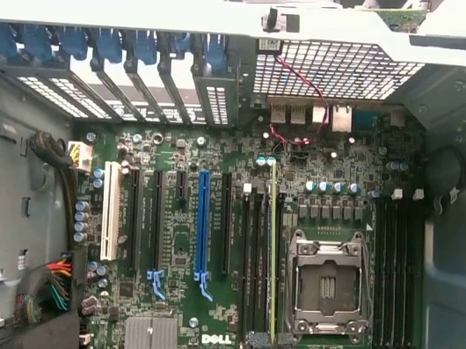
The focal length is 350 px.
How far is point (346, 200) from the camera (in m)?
0.326
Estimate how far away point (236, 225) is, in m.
0.321
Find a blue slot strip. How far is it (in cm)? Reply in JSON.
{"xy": [204, 224], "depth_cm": 31.1}
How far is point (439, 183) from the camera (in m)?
0.308
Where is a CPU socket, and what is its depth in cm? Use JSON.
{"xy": [326, 286], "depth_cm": 32.0}
